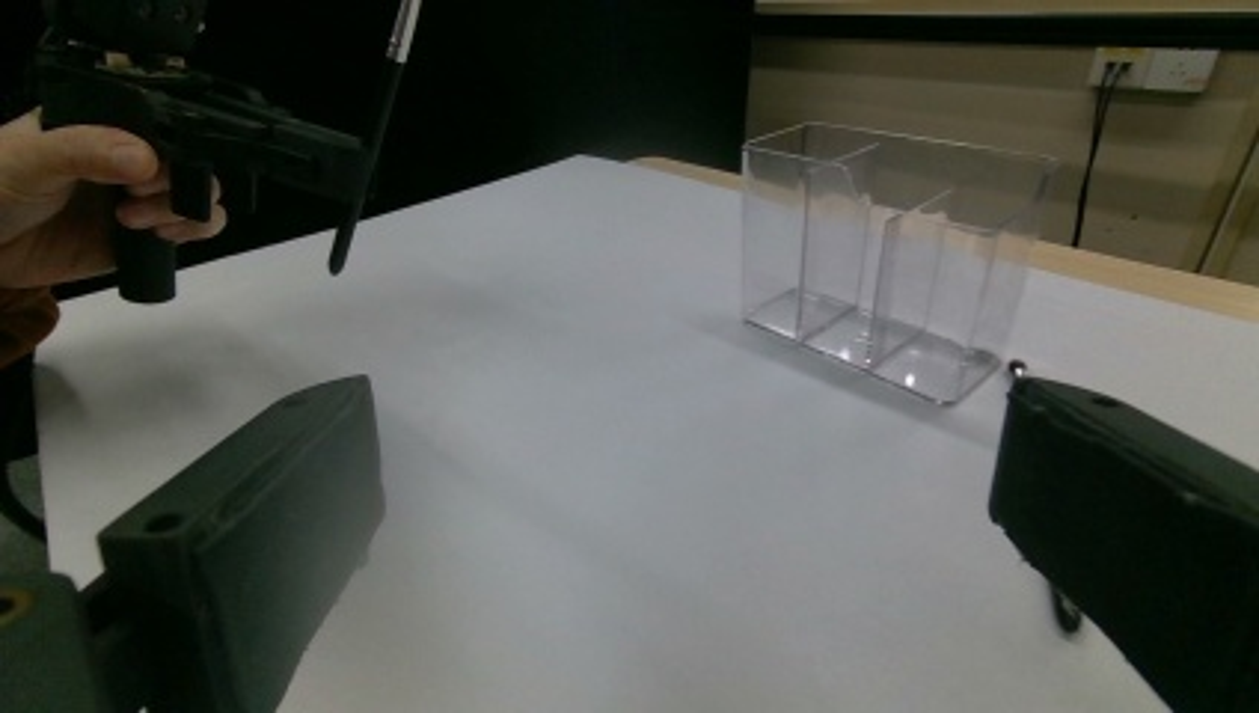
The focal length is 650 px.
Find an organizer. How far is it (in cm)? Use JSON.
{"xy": [889, 215], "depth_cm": 27.3}
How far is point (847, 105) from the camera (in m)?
1.563
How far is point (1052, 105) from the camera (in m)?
1.267
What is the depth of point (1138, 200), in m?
1.244
